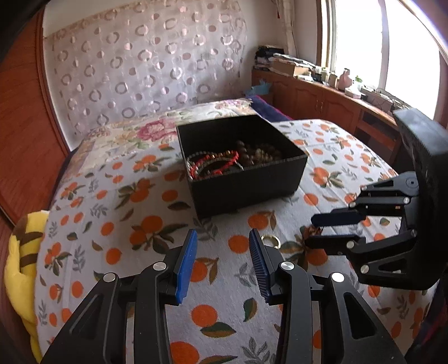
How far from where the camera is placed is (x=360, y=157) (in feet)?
0.883

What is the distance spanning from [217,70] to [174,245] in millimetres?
2135

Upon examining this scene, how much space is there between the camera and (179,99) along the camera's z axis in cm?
180.4

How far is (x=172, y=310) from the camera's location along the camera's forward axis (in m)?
0.116

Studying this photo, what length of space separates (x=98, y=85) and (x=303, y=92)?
7.010ft

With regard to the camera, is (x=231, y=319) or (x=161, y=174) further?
(x=161, y=174)

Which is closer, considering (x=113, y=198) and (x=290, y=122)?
(x=113, y=198)

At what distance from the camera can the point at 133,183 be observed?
23.0 centimetres

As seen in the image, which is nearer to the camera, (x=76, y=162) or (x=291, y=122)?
(x=291, y=122)

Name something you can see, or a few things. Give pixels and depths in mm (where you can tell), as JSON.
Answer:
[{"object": "lace-draped headboard", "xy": [140, 70]}, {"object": "wooden cabinet", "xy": [319, 97], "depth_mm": 1169}, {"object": "black open box", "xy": [247, 179], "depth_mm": 161}, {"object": "yellow cushion", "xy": [19, 252]}]

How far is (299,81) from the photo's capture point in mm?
1288

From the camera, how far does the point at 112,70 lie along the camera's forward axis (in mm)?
1215

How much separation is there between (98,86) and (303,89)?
2128 mm

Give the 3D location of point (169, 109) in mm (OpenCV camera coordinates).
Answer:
(-655, -975, 1839)

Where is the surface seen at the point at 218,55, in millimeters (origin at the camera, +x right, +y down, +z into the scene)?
(-64, -1585, 1555)

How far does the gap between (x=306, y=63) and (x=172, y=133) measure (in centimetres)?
152.2

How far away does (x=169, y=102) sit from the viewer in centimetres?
178.5

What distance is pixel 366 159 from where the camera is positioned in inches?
10.56
